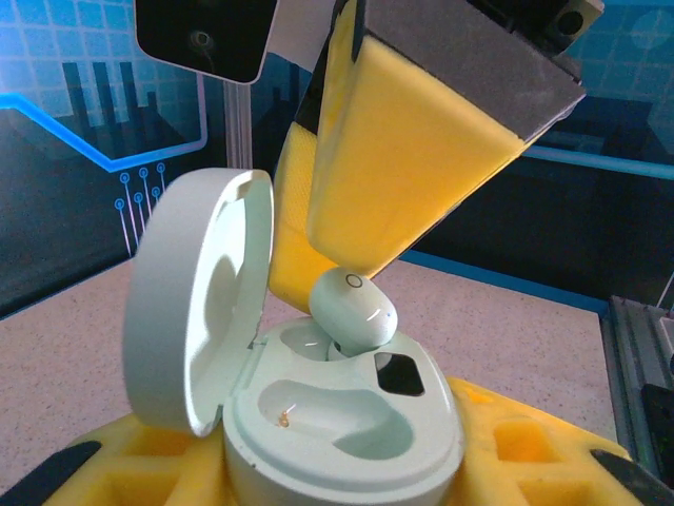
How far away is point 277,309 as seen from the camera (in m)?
0.573

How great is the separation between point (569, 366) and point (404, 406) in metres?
0.528

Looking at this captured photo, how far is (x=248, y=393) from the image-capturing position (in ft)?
0.217

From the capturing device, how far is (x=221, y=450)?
6.1cm

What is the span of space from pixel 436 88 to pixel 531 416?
5.7 centimetres

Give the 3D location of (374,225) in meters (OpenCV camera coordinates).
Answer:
(0.007, -0.005, 0.075)

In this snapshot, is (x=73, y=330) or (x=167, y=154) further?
(x=167, y=154)

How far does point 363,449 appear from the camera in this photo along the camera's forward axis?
0.065 metres

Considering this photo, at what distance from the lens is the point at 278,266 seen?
0.330 ft

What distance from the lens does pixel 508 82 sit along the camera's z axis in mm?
77

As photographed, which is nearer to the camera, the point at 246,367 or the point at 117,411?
the point at 246,367

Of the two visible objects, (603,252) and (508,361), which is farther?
(603,252)

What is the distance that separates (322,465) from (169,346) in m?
0.025

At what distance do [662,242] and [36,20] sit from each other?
2.930 ft

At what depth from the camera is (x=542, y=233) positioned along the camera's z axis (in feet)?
2.185

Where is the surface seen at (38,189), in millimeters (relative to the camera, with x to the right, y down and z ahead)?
(-403, -85, 547)

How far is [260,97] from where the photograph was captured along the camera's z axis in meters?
0.807

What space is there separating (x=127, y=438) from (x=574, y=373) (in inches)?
21.51

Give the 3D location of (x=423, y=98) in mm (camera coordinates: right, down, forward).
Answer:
(15, -26, 68)

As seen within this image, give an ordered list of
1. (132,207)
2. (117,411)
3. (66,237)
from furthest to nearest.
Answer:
(132,207) → (66,237) → (117,411)

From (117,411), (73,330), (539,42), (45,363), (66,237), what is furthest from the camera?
(66,237)

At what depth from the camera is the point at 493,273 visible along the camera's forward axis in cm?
72.2

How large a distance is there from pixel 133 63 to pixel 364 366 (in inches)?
27.70
